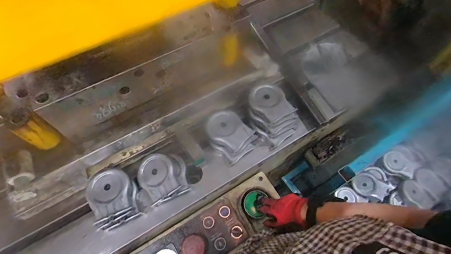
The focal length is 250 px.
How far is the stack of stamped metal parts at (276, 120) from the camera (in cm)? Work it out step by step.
Edges: (253, 89), (288, 137)
True size ≈ 17.1 cm
Size in the image = sqrt((288 - 253)^2 + (137 - 89)^2) = 59 px
Distance from the camera = focal length * true size / size in the image = 250 * 17.1 / 59 = 72.5 cm
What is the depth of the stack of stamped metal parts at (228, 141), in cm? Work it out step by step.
Edges: (210, 116), (247, 153)
True size ≈ 14.7 cm
Size in the image = sqrt((247 - 210)^2 + (153 - 116)^2) = 52 px
Distance from the camera = focal length * true size / size in the image = 250 * 14.7 / 52 = 70.7 cm
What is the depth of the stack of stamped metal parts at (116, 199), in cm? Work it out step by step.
Edges: (104, 170), (121, 224)
True size ≈ 14.3 cm
Size in the image = sqrt((121 - 104)^2 + (224 - 170)^2) = 57 px
Distance from the camera = focal length * true size / size in the image = 250 * 14.3 / 57 = 62.7 cm
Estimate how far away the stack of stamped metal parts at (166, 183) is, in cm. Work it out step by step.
Edges: (140, 186), (185, 164)
True size ≈ 13.0 cm
Size in the image = sqrt((185 - 140)^2 + (186 - 164)^2) = 50 px
Distance from the camera = focal length * true size / size in the image = 250 * 13.0 / 50 = 65.0 cm
